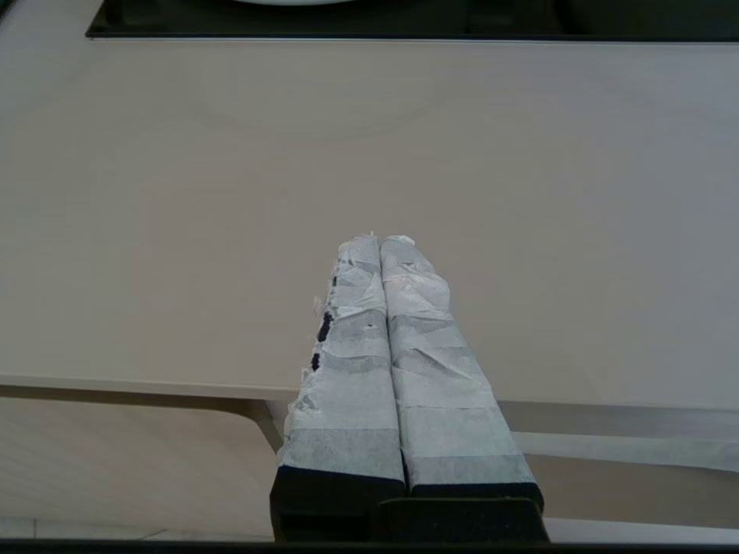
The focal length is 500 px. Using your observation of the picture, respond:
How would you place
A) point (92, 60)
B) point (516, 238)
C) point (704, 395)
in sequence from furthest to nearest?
1. point (92, 60)
2. point (516, 238)
3. point (704, 395)

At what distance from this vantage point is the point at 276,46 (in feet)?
1.288

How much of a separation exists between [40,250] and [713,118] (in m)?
0.444

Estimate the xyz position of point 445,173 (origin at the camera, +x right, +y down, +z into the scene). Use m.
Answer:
(0.048, -0.067, 0.326)

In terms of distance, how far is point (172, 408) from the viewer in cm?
23.2

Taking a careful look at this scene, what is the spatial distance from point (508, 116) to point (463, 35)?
0.313ft

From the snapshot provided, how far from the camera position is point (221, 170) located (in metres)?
0.323

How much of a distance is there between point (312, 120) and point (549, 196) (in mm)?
166

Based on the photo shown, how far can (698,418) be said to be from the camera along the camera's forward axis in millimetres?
239

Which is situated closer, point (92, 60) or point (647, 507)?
point (647, 507)

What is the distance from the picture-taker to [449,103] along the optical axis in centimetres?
36.3

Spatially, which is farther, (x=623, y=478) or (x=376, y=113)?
(x=376, y=113)

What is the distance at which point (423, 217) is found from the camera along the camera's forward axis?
0.306 metres

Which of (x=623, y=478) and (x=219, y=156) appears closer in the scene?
(x=623, y=478)

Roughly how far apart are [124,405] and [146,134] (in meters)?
0.198

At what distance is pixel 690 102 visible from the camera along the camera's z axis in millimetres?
364

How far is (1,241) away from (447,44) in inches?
13.54

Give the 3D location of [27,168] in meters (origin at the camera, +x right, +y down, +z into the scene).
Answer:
(-0.230, -0.073, 0.320)

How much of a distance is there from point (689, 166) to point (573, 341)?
0.160 meters

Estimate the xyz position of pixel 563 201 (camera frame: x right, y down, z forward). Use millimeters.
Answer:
(119, -47, 315)

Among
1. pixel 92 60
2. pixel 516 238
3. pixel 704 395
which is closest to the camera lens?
pixel 704 395

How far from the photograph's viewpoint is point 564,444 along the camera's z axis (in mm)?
252

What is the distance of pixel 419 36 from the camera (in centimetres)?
40.1
